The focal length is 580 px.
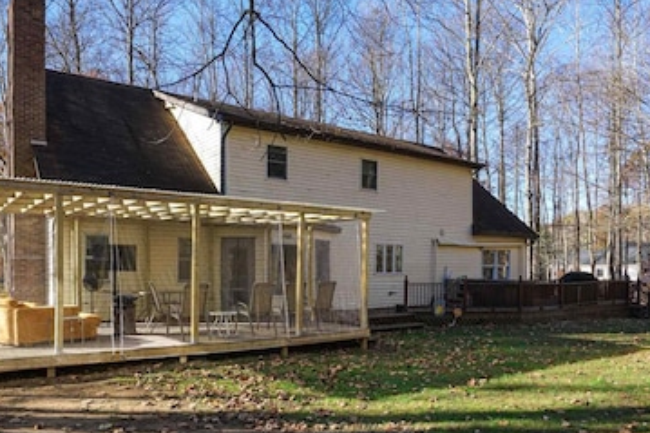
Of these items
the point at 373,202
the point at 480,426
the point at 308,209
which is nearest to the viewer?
the point at 480,426

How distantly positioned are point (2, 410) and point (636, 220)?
139ft

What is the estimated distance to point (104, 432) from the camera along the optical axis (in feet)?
20.5

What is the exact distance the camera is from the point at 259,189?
1809 centimetres

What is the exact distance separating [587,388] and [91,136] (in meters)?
14.3

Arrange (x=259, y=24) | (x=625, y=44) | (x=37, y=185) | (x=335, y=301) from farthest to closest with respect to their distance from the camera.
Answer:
(x=625, y=44)
(x=335, y=301)
(x=37, y=185)
(x=259, y=24)

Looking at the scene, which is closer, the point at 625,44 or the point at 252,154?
the point at 252,154

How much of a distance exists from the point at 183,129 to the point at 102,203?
7788 millimetres

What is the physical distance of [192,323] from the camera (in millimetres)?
10829

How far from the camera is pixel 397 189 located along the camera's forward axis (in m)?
21.5

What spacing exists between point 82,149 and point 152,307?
505 cm

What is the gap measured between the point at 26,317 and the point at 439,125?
7.81 metres

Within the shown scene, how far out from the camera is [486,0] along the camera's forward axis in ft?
91.8

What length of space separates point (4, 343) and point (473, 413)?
831 cm

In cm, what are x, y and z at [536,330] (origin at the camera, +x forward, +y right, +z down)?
(1675, 618, 336)

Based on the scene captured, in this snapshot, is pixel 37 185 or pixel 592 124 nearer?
pixel 37 185

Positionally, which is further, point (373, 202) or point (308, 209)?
point (373, 202)

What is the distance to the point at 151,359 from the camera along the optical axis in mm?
10369

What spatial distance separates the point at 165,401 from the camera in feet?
25.6

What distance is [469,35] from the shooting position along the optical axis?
2724cm

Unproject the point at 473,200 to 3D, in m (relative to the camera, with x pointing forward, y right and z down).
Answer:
(25.73, 6.48, -0.63)

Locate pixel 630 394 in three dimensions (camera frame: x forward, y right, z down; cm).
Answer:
(795, 429, 250)

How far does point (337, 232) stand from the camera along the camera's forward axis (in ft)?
57.7
